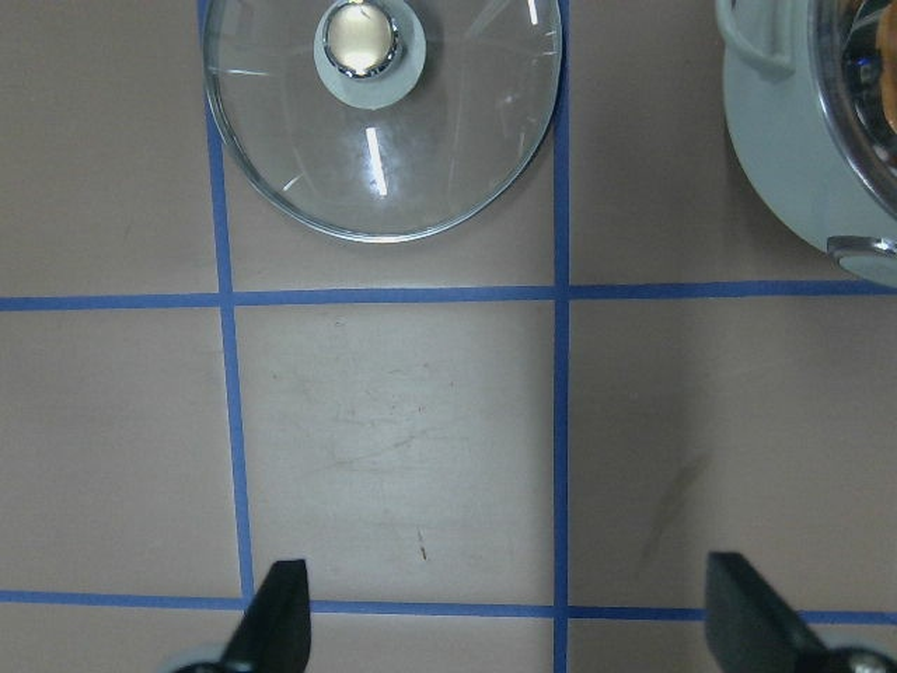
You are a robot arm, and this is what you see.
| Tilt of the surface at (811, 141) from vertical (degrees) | 3 |
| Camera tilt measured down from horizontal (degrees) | 79 |
